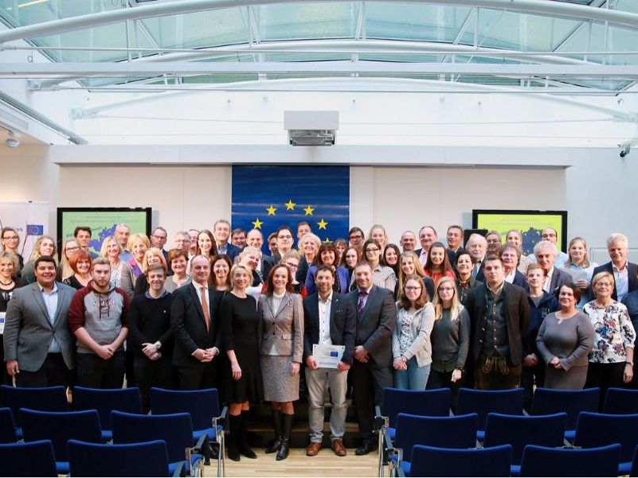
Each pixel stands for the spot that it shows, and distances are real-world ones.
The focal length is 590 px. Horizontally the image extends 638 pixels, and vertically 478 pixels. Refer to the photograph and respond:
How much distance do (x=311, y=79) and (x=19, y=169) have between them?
530 cm

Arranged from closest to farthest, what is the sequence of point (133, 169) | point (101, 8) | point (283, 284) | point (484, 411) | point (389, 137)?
1. point (484, 411)
2. point (283, 284)
3. point (101, 8)
4. point (133, 169)
5. point (389, 137)

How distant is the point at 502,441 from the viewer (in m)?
3.56

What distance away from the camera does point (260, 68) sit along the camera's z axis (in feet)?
23.8

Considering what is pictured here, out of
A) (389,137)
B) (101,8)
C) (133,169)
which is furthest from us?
(389,137)

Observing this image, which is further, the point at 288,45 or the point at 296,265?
the point at 288,45

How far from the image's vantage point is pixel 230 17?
9556 mm

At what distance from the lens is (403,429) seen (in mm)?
3668

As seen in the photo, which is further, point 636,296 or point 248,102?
point 248,102

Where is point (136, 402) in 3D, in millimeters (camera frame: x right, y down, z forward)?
(-1289, 1159, 4161)

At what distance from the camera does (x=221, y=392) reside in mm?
5067

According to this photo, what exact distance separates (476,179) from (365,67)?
328 cm

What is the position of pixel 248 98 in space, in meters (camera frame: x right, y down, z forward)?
(-1.41, -2.83, 11.84)

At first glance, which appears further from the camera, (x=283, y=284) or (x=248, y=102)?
(x=248, y=102)

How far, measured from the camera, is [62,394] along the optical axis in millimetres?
4134

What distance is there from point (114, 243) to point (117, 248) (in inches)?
2.3

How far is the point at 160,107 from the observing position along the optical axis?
11.8 m

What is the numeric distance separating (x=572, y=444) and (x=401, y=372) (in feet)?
4.81

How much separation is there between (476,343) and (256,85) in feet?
25.0

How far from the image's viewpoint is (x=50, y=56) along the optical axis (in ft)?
30.7

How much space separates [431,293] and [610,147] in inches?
279

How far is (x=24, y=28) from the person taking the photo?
22.6ft

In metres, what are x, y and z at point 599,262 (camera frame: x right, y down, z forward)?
(4.89, 0.42, 10.26)
